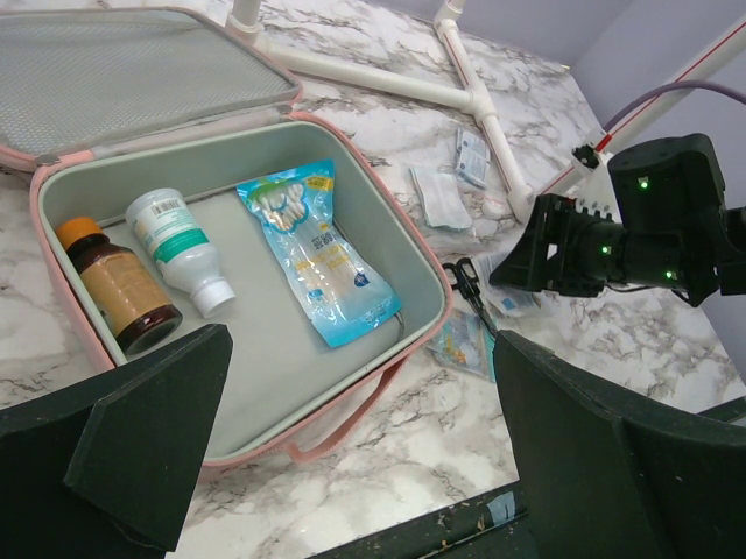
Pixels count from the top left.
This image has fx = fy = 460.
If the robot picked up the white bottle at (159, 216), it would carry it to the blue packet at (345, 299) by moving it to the right in the frame.
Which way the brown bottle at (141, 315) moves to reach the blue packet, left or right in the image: right.
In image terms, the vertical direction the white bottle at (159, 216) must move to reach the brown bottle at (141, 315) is down.
